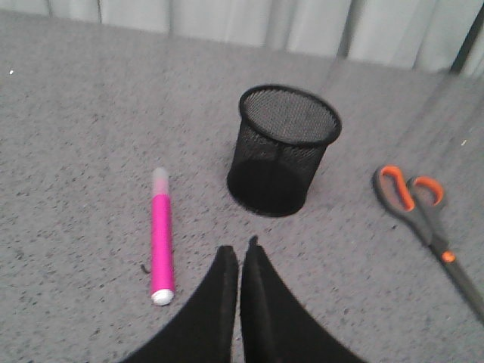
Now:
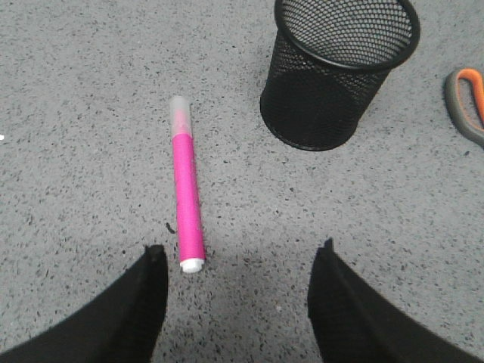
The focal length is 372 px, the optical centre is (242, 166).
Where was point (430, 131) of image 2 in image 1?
[364, 209]
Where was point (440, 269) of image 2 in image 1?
[377, 314]
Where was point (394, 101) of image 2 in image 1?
[333, 186]
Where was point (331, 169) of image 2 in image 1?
[285, 231]
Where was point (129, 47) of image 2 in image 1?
[122, 133]
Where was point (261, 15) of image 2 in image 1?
[229, 121]
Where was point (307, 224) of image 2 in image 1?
hidden
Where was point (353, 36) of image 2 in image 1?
[298, 129]
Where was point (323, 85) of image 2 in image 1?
[275, 155]
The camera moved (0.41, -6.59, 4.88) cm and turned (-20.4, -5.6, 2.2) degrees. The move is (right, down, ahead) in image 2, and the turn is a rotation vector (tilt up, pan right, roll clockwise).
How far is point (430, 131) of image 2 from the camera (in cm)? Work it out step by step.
Same point in image 1: (364, 209)
Lens distortion: small
Corrected for the turn = (364, 209) rotated by (20.4, 5.6, -2.2) degrees = (409, 68)
Shift in y = 68 - 131 = -63 px
Pixels from centre = 68 - 166 = -98 px
Depth = (focal length × move down - pixels from centre × move ahead) / shift = (372 × (-6.59) - (-98) × 4.88) / (-63) = (-2451.48 - (-478.24)) / (-63) = -1973.24 / (-63) = 31.3 cm
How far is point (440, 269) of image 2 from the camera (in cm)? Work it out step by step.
Same point in image 1: (377, 314)
Lens distortion: small
Corrected for the turn = (377, 314) rotated by (20.4, 5.6, -2.2) degrees = (412, 172)
Shift in y = 172 - 269 = -97 px
Pixels from centre = 172 - 166 = 6 px
Depth = (focal length × move down - pixels from centre × move ahead) / shift = (372 × (-6.59) - 6 × 4.88) / (-97) = (-2451.48 - 29.28) / (-97) = -2480.76 / (-97) = 25.6 cm
